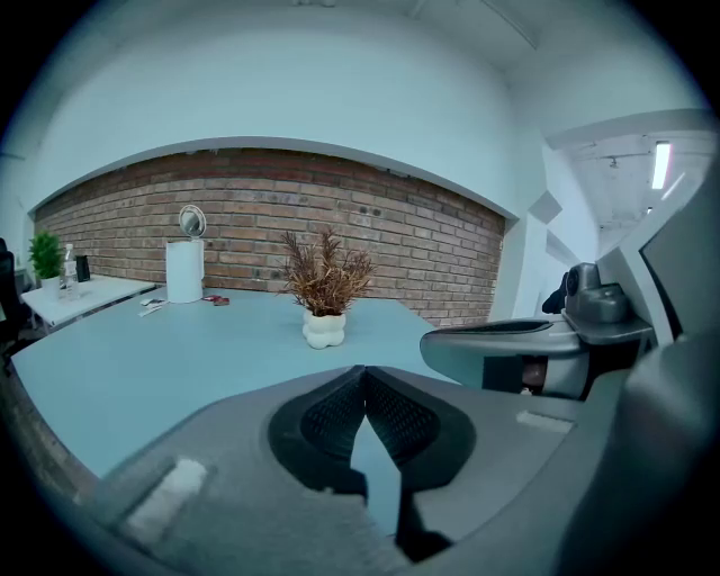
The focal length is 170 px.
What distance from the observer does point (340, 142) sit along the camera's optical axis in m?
0.570

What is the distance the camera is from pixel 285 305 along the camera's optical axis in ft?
1.972

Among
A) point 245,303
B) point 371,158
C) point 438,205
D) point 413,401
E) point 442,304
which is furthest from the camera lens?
point 442,304

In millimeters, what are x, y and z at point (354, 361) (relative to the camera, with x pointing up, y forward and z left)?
(-162, 341, 13)

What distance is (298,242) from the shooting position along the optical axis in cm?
73.3

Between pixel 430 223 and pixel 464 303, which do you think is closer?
pixel 430 223

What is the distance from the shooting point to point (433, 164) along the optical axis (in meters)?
0.686

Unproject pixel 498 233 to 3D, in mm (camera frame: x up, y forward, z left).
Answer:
(393, 1048, -1039)

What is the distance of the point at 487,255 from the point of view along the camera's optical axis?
1.052 meters

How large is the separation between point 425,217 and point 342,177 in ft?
1.603

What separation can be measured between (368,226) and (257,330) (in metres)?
0.649

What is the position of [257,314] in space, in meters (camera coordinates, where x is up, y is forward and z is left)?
(-0.092, 0.486, 0.330)

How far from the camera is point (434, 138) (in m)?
0.658

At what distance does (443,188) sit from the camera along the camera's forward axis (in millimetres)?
864

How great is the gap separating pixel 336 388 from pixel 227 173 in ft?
3.177

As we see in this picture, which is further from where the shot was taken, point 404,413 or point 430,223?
point 430,223

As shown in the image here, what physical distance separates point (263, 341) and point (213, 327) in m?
0.159

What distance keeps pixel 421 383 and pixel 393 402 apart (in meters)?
0.018

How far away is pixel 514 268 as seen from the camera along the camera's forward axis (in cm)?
98.6

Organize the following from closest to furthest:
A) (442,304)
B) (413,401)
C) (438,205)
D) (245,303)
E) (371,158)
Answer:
(413,401)
(245,303)
(371,158)
(438,205)
(442,304)

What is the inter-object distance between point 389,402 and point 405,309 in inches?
27.25

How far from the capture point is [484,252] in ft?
3.400
